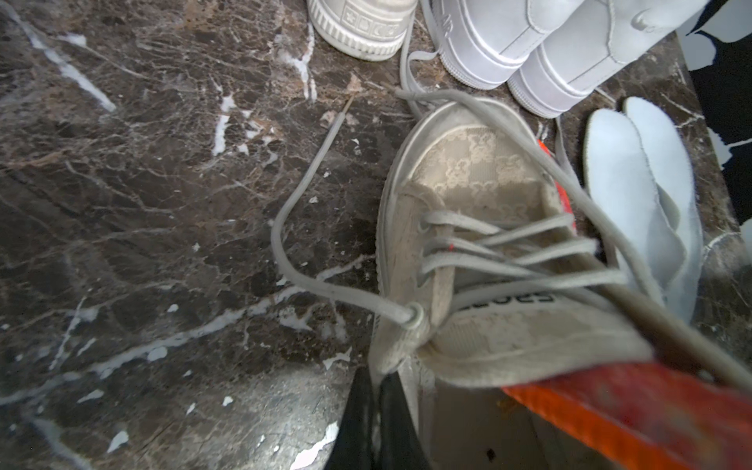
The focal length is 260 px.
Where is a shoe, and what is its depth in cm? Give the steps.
Position in the image: (364, 26)
Opposite edges: (317, 30), (405, 30)
Size in the image = 405 − 317 = 88 px
Physical size ≈ 6.5 cm
Depth = focal length × physical size / size in the image = 260 × 6.5 / 88 = 19.2 cm
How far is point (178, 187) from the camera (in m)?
0.149
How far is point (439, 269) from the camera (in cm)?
9.3
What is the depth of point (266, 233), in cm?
16.1
